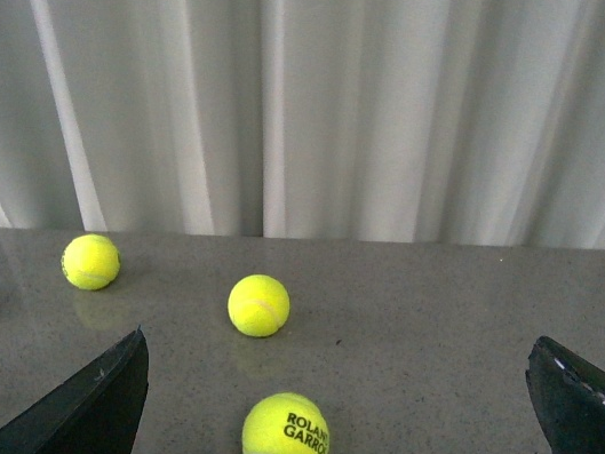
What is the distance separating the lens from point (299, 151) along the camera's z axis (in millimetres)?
638

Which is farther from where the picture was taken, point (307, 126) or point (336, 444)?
point (307, 126)

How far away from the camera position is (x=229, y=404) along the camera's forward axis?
41.9cm

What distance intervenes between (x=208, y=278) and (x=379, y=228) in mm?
274

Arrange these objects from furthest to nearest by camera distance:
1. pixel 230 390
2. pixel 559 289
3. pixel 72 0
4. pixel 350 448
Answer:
pixel 559 289 → pixel 72 0 → pixel 230 390 → pixel 350 448

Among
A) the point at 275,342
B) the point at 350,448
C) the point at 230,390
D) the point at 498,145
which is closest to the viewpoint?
the point at 350,448

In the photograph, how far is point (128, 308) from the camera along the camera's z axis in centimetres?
54.2

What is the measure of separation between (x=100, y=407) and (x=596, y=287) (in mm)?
694

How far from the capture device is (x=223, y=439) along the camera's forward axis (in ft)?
1.263

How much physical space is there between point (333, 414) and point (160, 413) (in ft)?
0.521

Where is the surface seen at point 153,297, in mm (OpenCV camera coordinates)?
(-186, 89, 562)

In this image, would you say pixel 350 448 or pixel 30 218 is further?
pixel 30 218

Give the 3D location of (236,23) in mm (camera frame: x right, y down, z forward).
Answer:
(-84, -258, 584)

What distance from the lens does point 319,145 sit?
2.138 ft

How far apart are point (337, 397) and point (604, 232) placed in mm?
527

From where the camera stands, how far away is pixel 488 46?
0.605 meters

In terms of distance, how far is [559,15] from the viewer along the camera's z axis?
54.4 cm

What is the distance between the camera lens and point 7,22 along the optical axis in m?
0.586

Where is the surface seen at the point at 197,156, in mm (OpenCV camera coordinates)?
(-147, -99, 637)

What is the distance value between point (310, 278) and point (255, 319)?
15.2 cm

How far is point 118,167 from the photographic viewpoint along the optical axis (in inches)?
26.34

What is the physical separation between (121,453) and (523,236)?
759 mm

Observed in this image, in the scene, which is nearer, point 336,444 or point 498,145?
point 336,444
